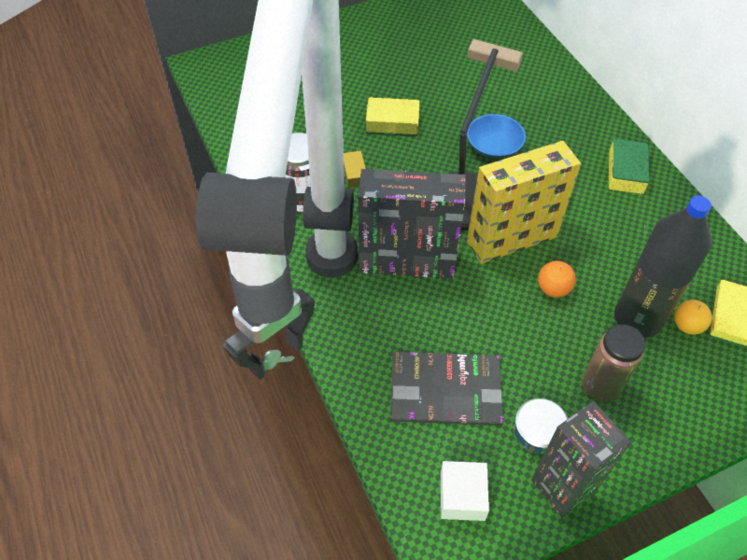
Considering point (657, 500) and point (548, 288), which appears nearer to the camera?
point (657, 500)

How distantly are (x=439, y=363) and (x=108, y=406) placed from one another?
1.121 metres

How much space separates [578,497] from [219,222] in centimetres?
70.0

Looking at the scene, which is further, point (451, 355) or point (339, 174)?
point (451, 355)

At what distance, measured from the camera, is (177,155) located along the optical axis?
2.570 meters

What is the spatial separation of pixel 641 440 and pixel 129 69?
2.305 metres

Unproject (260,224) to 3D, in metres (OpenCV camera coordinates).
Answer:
(-0.100, -0.050, 0.684)

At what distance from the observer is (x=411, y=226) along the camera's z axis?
4.266 ft

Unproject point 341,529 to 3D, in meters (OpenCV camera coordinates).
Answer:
(-0.078, 0.607, 1.863)

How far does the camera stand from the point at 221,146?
1.609 meters

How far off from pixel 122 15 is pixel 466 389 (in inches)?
94.07

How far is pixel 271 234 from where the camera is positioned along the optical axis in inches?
27.03

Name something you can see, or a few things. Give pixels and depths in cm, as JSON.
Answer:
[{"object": "box", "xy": [410, 222], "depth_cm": 129.2}, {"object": "block", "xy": [353, 168], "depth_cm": 153.7}]

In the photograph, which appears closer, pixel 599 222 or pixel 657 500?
pixel 657 500

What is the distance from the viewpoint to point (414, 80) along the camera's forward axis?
172.7 centimetres

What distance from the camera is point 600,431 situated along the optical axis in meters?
1.026

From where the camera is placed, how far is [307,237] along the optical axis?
1472mm

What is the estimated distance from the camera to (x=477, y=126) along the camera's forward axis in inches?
63.62
